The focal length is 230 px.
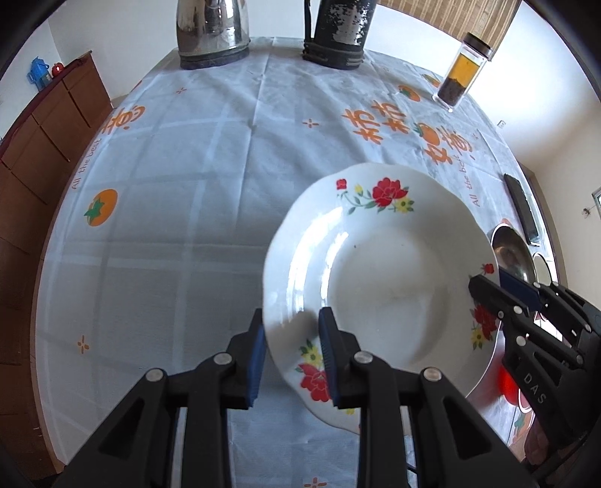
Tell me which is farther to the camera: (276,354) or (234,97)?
(234,97)

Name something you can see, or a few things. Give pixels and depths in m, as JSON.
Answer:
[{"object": "white plate", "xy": [376, 270], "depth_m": 0.145}]

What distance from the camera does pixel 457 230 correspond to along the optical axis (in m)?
0.14

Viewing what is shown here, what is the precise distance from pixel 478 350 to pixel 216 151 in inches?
12.69

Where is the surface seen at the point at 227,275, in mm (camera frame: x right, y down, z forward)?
(-59, 17, 198)

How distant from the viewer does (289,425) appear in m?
0.16

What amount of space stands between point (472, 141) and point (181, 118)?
553 mm

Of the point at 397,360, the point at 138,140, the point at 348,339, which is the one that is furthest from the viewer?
the point at 138,140

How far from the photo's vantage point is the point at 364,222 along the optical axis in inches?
5.84

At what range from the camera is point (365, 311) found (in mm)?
138

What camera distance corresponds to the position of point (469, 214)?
13.7 cm

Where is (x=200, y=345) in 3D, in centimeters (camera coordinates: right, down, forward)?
(-8.1, 7.7, 17.5)

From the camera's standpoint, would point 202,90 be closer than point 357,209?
No

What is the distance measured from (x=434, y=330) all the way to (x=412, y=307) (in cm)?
2.7

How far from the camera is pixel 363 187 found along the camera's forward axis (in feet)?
0.46

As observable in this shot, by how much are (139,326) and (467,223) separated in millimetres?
294

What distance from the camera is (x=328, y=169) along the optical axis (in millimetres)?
247

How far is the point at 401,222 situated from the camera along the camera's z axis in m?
0.15
